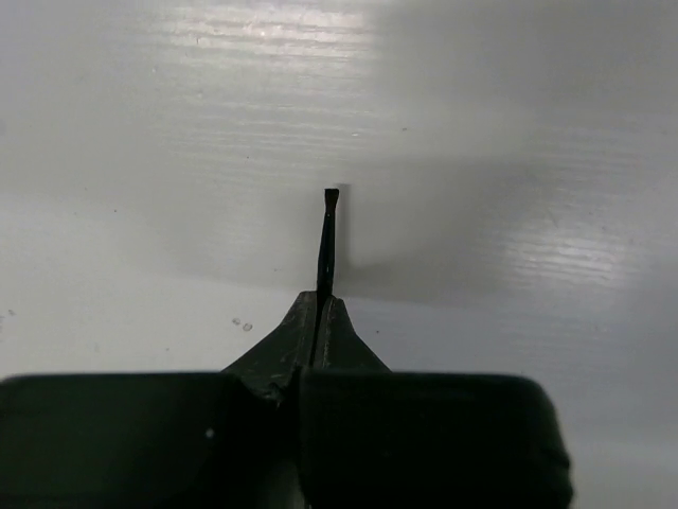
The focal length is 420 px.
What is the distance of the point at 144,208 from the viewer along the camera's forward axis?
0.16 m

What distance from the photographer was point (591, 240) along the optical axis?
0.459 feet

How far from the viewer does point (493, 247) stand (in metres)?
0.15

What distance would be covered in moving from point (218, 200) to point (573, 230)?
0.414 feet

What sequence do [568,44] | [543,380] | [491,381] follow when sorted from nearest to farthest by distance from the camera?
[491,381]
[568,44]
[543,380]

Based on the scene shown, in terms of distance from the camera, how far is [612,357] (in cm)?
15.8

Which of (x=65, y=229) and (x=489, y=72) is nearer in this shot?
(x=489, y=72)

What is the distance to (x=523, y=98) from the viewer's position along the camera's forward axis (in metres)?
0.12

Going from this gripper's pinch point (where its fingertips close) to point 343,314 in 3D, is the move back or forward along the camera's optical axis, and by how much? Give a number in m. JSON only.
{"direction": "back", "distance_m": 0.028}

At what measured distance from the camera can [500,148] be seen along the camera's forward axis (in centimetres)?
13.2

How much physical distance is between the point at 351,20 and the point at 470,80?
4.0 centimetres

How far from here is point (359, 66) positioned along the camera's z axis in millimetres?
128

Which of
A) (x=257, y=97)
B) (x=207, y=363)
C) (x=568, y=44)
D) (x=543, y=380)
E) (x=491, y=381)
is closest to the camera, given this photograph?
(x=491, y=381)

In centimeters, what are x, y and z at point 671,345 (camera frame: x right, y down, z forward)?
(12.3, 3.2, 15.2)

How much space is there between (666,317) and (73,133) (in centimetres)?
22.7

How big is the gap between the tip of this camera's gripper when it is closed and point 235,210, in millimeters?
48

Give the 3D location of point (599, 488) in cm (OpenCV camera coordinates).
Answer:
(12.0, 10.6, 18.9)

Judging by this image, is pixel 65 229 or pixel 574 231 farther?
pixel 65 229

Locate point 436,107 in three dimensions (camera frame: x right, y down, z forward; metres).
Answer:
(0.031, -0.047, 0.130)

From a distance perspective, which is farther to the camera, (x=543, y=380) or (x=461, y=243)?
(x=543, y=380)

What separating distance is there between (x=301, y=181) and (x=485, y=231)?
6.7 cm

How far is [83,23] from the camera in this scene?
136 millimetres

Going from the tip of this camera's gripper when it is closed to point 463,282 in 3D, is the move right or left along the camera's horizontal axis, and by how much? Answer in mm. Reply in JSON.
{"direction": "right", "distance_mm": 52}

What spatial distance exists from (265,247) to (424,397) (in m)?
0.14

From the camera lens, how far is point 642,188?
0.13m

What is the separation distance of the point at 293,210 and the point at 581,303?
110mm

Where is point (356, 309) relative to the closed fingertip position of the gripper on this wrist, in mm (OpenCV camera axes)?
(13, 4, 18)
